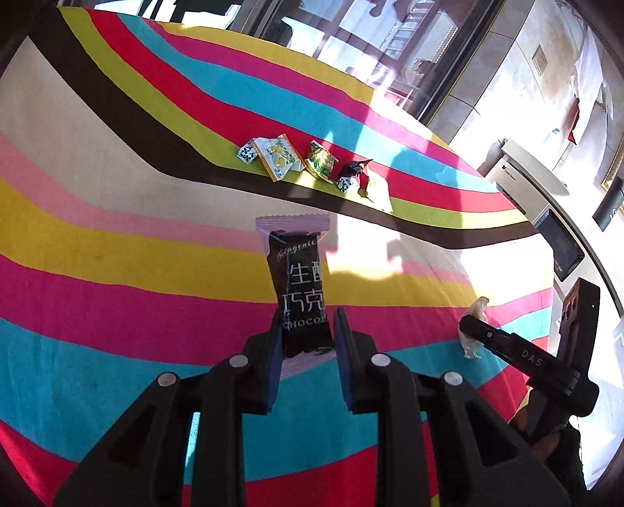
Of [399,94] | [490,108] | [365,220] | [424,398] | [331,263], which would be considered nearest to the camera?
[424,398]

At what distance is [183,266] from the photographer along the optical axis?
145 mm

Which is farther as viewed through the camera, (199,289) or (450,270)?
(450,270)

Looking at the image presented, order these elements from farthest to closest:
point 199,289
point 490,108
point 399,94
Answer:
point 399,94, point 490,108, point 199,289

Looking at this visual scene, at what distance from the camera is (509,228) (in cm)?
41.1

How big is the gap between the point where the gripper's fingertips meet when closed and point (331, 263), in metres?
0.094

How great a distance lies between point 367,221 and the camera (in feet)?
1.026

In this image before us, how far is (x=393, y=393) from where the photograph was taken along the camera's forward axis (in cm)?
6.2

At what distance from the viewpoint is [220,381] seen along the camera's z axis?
6.6 cm

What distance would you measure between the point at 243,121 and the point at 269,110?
0.152 feet

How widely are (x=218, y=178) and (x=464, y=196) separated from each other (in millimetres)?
512

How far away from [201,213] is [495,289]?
514mm

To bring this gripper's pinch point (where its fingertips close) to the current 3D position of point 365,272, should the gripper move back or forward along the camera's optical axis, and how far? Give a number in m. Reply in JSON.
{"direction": "forward", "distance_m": 0.101}

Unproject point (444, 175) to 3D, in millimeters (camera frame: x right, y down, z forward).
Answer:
(307, -187, 471)

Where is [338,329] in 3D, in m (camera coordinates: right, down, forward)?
(0.013, 0.034, 0.109)

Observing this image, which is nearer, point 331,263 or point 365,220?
point 331,263

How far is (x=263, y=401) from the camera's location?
2.55 inches

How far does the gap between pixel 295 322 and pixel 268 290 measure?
0.055 meters

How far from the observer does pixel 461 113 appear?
18.19 inches

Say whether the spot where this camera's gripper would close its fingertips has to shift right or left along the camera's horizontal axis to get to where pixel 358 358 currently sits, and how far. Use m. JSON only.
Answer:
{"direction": "right", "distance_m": 0.018}

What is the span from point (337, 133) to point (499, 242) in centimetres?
40.5

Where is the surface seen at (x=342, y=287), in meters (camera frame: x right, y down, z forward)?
(0.026, 0.026, 0.202)

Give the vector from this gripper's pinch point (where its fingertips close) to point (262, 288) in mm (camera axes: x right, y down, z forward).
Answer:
(-34, -12, 34)

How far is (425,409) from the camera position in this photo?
0.215 feet

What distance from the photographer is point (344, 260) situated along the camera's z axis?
22.9cm

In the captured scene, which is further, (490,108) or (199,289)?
(490,108)

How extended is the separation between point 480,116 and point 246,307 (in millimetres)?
718
